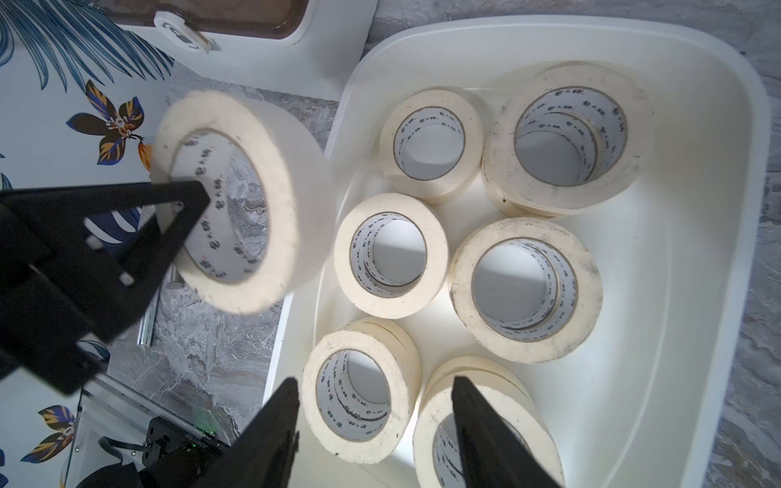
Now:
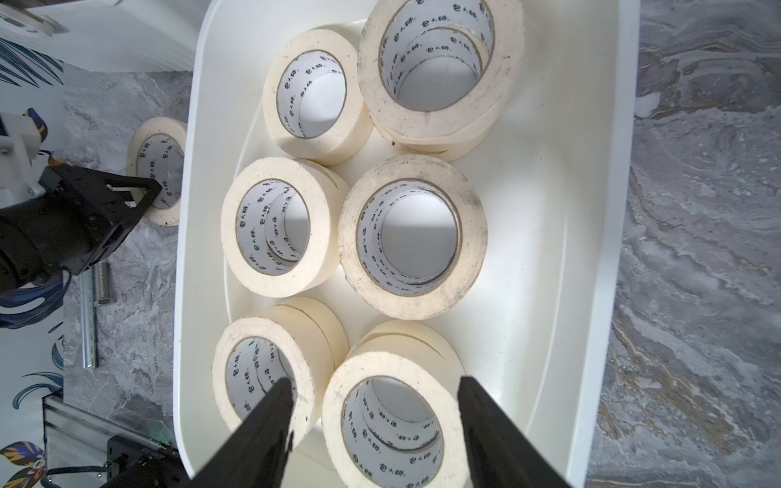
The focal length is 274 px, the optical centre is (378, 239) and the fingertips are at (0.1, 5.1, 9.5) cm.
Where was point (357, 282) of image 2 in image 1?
[468, 319]
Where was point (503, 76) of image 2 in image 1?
[632, 171]
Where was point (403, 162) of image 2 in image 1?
[527, 223]
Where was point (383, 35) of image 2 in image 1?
[522, 114]
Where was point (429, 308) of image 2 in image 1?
[538, 355]
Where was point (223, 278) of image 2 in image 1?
[318, 289]
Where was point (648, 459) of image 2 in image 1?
out of view
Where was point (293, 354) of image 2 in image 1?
[391, 373]
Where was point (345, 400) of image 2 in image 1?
[440, 424]
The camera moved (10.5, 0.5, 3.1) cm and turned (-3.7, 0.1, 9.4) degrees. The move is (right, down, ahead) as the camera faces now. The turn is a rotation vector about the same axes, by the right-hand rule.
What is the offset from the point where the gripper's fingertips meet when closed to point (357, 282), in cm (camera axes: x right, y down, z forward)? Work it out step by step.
In image 1: (468, 319)
Lens distortion: small
Without the rotation = (468, 319) rotated by (3.7, -0.1, -9.4) degrees = (476, 285)
Shift in x = 476 - 357 = 119 px
Pixels from centre = 476 - 378 = 98 px
Depth = (focal length * move right - pixels from centre * move ahead) / shift = (274 * 10.5 - 98 * 3.1) / 119 = (2877 - 303.8) / 119 = 2573.2 / 119 = 21.6 cm
Right of the camera: about -1.7 cm
Down from the camera: about 3.2 cm
Offset = (right, down, depth) - fingertips = (-1.7, 3.2, 21.6) - (0.1, 5.1, 9.5) = (-1.8, -1.9, 12.1) cm
Would the fingertips close on that exact spot? no
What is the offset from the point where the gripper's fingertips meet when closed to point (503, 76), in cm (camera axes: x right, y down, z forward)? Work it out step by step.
In image 1: (632, 171)
Lens distortion: small
Without the rotation = (632, 171) rotated by (3.7, -0.1, -9.4) degrees = (621, 110)
Shift in x = 621 - 503 = 118 px
Pixels from centre = 621 - 378 = 243 px
Depth = (focal length * move right - pixels from centre * move ahead) / shift = (274 * 10.5 - 243 * 3.1) / 118 = (2877 - 753.3) / 118 = 2123.7 / 118 = 18.0 cm
Right of the camera: about 8.3 cm
Down from the camera: about -9.9 cm
Offset = (right, down, depth) - fingertips = (8.3, -9.9, 18.0) - (0.1, 5.1, 9.5) = (8.2, -15.0, 8.5) cm
Would the fingertips close on that exact spot? no
